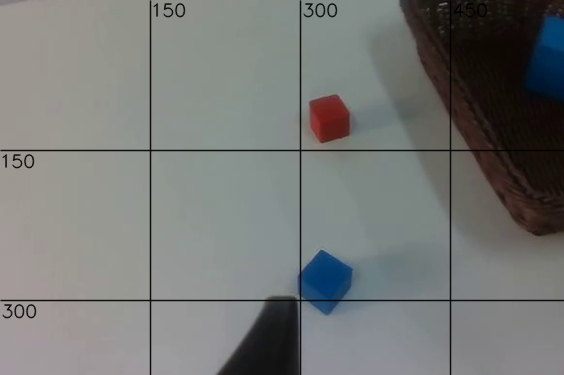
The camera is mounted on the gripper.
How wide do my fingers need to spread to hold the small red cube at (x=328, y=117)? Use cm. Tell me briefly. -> Probably around 4.0 centimetres.
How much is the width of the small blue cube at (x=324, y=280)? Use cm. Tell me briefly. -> Best guess: 3.5 centimetres.
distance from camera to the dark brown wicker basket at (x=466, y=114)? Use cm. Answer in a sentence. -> The dark brown wicker basket at (x=466, y=114) sits about 47.7 centimetres away.
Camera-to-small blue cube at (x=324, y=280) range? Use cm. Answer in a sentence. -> The camera is 42.0 centimetres from the small blue cube at (x=324, y=280).
